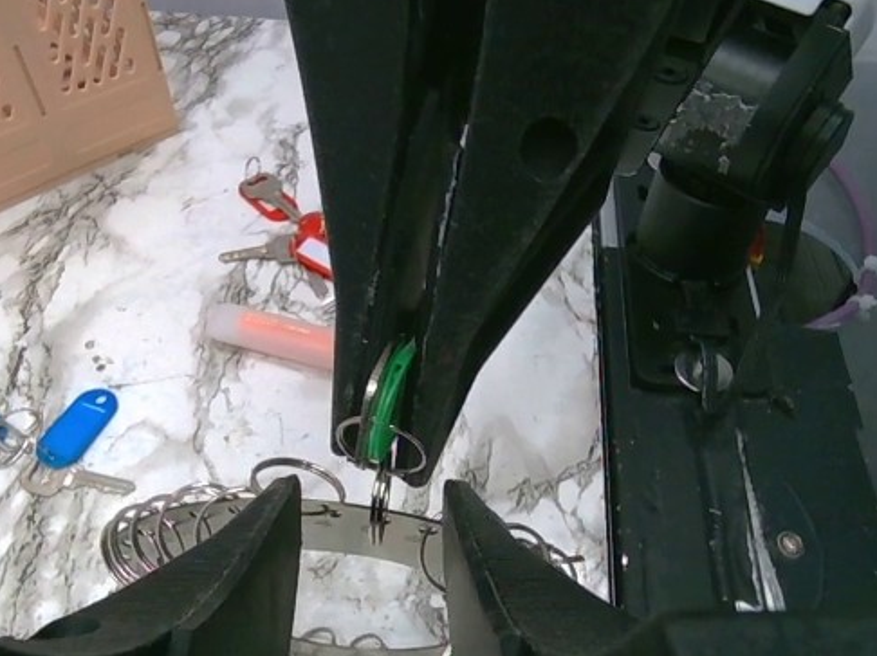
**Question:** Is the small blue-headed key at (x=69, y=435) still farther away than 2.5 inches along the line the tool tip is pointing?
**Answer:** yes

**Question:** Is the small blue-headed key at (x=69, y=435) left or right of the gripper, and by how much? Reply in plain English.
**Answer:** To line the gripper up with the small blue-headed key at (x=69, y=435), it needs to move 6.1 inches to the left.

